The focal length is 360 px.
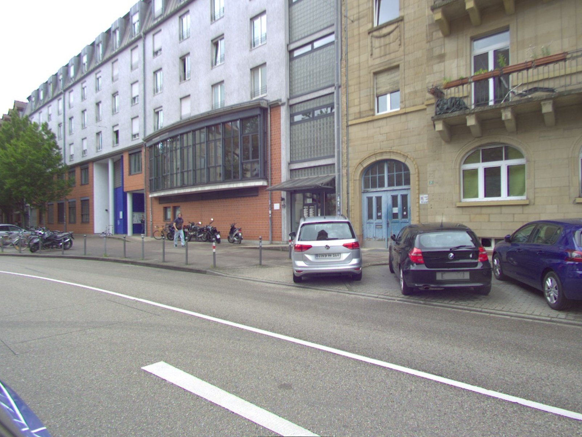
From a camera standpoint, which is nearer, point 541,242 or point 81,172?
point 541,242

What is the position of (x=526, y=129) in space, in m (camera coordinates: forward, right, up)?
(11.18, 7.34, 2.70)

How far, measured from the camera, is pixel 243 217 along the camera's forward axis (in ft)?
67.8

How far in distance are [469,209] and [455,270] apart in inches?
258

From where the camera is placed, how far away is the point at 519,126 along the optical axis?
11.3 meters

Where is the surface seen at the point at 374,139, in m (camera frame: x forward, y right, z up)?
(15.13, 3.48, 3.20)

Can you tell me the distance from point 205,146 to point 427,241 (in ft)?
54.7

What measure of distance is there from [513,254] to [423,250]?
237 centimetres

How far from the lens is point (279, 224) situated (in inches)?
739

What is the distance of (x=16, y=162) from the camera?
31.4m

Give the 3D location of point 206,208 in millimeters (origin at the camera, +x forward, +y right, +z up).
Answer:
(23017, -5330, 586)

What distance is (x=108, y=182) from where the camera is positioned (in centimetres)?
3314

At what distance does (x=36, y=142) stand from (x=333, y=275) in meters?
34.5

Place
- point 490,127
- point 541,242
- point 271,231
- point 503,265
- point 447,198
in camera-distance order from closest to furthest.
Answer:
point 541,242 < point 503,265 < point 490,127 < point 447,198 < point 271,231

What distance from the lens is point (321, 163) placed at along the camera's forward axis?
17250 mm

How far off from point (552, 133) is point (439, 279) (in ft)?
24.2

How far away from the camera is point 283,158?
1859 cm

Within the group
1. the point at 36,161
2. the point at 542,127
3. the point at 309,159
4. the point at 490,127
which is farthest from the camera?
the point at 36,161

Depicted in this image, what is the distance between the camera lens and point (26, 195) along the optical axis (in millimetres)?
32273

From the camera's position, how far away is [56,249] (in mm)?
20480

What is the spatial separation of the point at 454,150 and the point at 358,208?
4.57m

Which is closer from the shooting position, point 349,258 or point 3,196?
point 349,258

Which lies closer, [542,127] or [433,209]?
[542,127]
